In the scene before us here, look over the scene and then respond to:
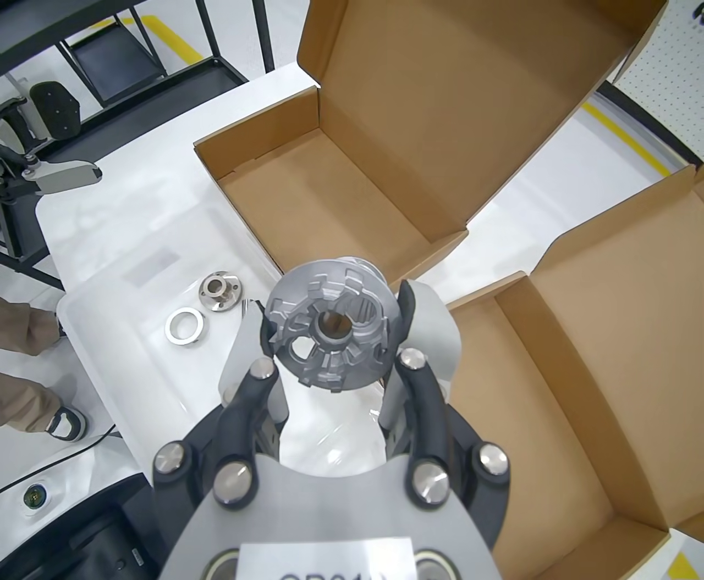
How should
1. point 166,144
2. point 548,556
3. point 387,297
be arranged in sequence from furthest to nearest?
point 166,144, point 548,556, point 387,297

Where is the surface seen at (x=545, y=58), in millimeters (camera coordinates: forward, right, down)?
(202, 170, -192)

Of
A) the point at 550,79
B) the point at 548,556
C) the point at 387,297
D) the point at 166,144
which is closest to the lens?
the point at 387,297

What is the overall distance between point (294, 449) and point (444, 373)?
0.270m

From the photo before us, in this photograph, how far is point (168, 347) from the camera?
321mm

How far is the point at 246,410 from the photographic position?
73mm

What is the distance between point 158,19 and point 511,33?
90.86 inches

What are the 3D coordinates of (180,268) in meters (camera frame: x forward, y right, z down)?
(0.356, -0.225, -0.022)

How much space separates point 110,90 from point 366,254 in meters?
1.576

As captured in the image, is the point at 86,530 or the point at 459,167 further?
the point at 86,530

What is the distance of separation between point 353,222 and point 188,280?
9.45 inches

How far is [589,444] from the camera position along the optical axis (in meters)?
0.300

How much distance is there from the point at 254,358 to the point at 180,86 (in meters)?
1.065

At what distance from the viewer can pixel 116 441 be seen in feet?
1.818

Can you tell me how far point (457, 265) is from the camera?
0.384m

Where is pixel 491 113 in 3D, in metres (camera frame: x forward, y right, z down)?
(0.251, 0.145, -0.171)

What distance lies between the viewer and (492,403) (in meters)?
0.316

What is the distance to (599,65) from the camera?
0.585 ft

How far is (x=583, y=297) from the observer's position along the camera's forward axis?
0.906ft

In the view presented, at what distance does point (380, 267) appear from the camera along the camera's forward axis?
1.204 feet

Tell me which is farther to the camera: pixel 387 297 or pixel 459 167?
pixel 459 167

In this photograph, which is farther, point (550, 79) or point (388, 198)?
point (388, 198)

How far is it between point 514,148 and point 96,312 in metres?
0.523
